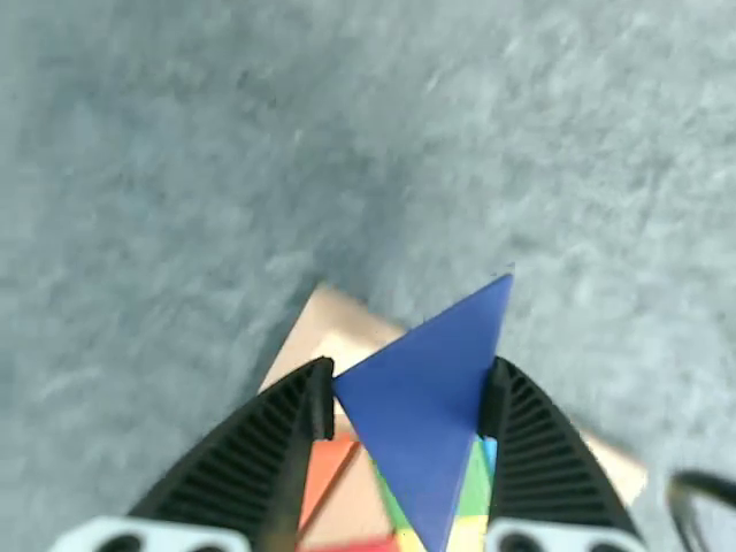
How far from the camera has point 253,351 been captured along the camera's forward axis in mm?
175

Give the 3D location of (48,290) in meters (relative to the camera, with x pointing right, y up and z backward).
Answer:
(-0.113, -0.005, -0.176)

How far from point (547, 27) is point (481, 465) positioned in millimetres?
135

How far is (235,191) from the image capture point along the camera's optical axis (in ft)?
0.546

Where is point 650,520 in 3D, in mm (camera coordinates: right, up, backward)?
(90, -82, -174)

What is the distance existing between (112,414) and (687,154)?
0.673 feet

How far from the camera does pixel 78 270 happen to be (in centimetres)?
17.4

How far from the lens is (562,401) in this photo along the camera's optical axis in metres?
0.170

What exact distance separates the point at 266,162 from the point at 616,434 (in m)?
0.143

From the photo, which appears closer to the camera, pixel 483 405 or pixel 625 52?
pixel 483 405

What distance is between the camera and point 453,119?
158 mm

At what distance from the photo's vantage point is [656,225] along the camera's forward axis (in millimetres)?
159

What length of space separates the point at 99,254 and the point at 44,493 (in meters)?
0.093

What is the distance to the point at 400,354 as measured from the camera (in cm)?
11.5

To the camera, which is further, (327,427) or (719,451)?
(719,451)

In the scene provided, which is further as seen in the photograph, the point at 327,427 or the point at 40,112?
the point at 40,112

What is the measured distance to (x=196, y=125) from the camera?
164 mm

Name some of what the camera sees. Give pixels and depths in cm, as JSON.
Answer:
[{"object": "wooden tray", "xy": [328, 327], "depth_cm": 16.4}, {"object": "blue triangle", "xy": [428, 398], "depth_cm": 11.5}]
